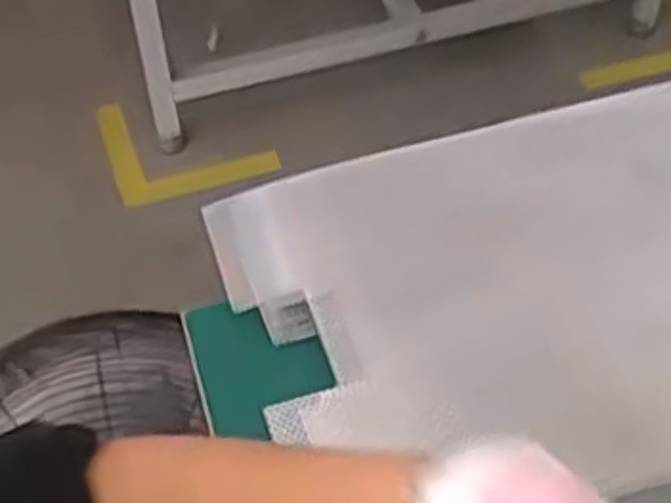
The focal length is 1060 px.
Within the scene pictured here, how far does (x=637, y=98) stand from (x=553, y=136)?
0.07 meters

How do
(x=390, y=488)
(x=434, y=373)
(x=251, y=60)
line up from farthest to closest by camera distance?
(x=251, y=60) → (x=434, y=373) → (x=390, y=488)

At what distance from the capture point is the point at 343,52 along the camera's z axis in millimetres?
1837

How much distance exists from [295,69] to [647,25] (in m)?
0.64

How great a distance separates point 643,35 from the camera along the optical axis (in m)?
1.94

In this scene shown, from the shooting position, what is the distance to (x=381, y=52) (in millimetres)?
1845

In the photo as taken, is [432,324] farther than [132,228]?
No

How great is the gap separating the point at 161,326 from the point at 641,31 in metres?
1.24

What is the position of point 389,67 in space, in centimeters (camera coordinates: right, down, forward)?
(9.3, -32.1, 187.1)

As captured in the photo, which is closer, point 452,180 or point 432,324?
point 432,324

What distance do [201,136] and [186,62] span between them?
283 millimetres

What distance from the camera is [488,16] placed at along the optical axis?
1879 millimetres

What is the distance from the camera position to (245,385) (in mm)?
650

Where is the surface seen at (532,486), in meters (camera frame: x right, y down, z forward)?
(0.063, 0.075, 0.342)

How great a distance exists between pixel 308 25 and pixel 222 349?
1429 millimetres

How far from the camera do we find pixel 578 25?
1913 mm

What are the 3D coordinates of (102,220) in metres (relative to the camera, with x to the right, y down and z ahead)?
(-0.426, -0.056, 1.931)

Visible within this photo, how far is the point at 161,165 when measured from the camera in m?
1.93

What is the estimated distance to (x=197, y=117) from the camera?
1.86 m

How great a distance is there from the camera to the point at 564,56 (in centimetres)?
193.7

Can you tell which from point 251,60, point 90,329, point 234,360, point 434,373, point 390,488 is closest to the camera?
point 390,488

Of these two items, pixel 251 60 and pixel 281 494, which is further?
pixel 251 60

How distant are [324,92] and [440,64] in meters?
0.21
